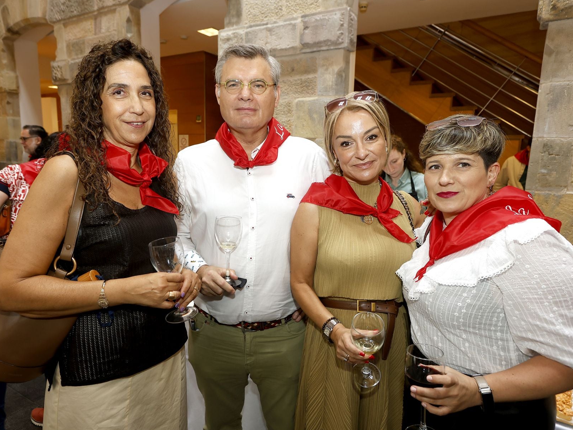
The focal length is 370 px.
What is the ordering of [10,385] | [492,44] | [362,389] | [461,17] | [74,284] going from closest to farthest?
[74,284] < [362,389] < [10,385] < [461,17] < [492,44]

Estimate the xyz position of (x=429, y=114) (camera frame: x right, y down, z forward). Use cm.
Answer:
(249, -176, 669)

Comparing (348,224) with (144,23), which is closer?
(348,224)

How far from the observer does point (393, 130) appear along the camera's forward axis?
8.43 meters

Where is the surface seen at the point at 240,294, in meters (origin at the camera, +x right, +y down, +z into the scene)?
(-0.22, 0.37, 1.74)

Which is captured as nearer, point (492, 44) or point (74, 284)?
point (74, 284)

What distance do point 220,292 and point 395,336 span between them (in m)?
0.79

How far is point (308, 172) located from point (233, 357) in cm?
97

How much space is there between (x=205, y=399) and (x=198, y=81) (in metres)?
7.94

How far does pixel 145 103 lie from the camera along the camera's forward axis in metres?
1.39

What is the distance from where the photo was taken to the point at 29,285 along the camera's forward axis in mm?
1104

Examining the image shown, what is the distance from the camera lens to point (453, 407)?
1.14 metres

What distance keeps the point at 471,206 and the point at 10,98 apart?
701 cm

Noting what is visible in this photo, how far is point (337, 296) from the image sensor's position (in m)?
1.65

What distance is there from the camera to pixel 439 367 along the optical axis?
111cm

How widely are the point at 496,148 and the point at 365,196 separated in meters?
0.57

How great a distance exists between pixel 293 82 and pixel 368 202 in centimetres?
203

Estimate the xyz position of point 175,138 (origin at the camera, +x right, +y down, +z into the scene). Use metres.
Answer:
(-2.68, -1.85, 8.91)

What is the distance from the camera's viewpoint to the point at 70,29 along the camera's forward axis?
4659mm

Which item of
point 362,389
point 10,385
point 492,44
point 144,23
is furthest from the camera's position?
point 492,44

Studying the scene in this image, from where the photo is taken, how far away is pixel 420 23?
5.67 m

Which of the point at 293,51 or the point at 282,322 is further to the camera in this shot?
the point at 293,51

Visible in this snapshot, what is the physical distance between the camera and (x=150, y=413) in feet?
4.62
